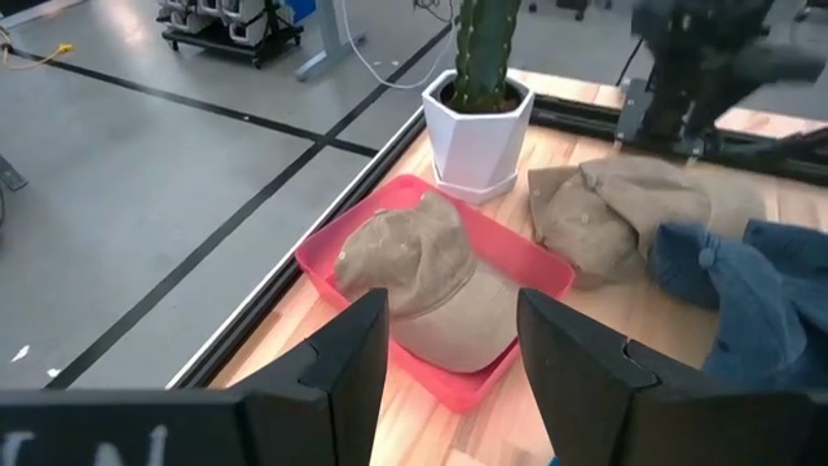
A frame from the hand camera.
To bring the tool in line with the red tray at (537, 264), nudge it right.
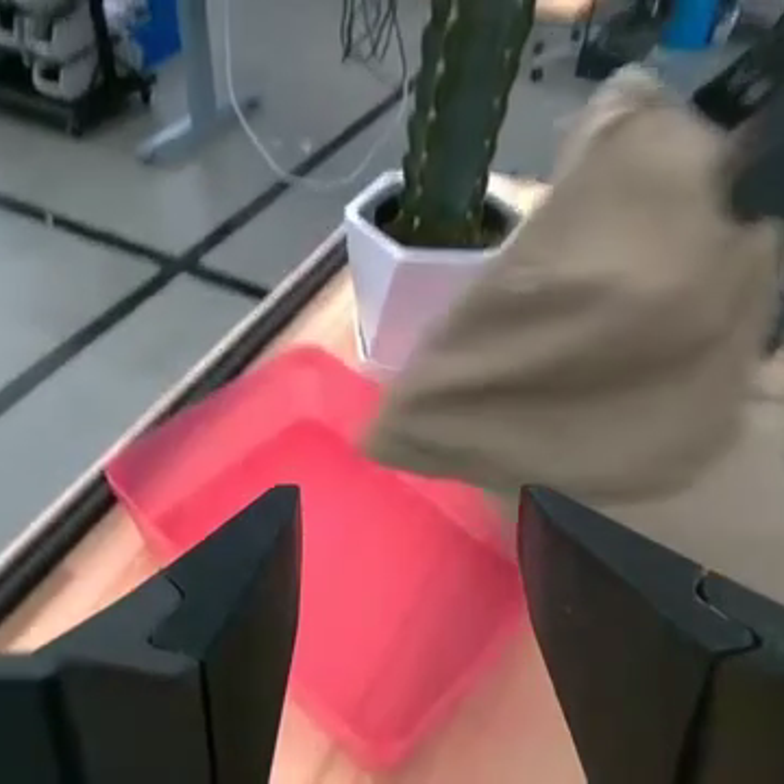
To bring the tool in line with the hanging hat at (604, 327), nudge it right.
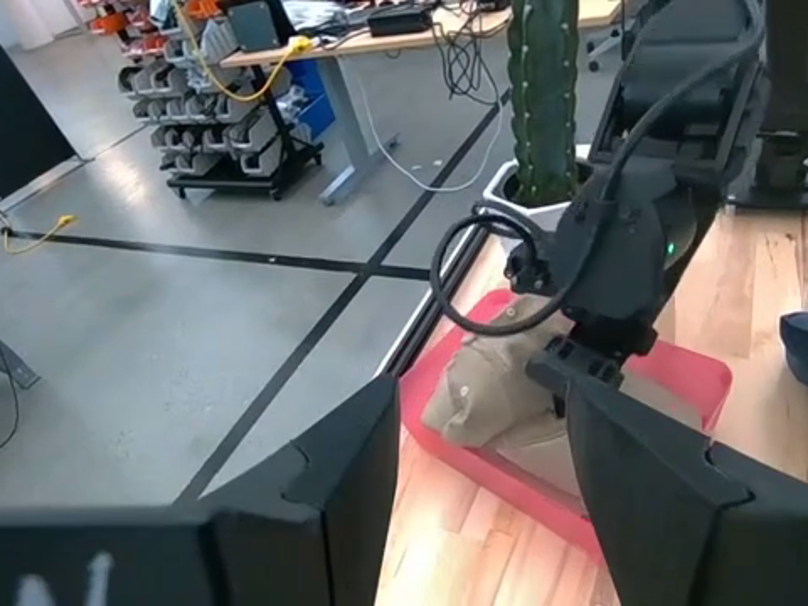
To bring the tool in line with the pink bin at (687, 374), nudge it right.
